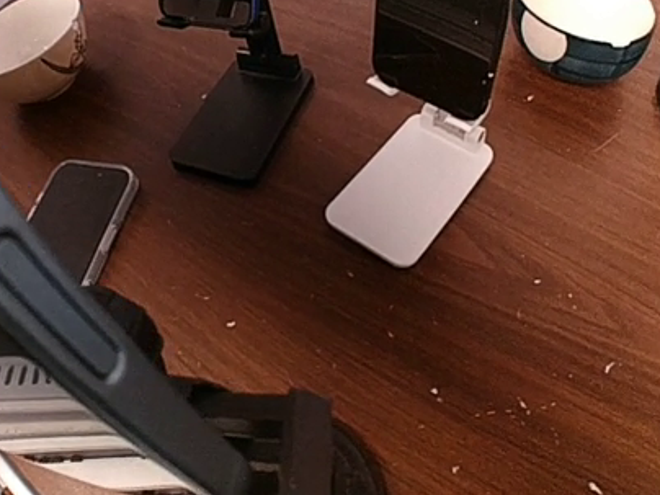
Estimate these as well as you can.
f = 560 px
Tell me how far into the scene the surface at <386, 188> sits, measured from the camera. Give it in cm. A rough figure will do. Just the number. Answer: 35
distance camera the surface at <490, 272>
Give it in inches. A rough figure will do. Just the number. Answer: 13
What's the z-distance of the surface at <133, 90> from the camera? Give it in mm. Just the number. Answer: 432
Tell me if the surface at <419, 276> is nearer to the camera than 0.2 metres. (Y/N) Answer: N.
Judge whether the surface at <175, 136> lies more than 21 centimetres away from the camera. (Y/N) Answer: Y.
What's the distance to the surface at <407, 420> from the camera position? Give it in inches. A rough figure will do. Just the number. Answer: 11
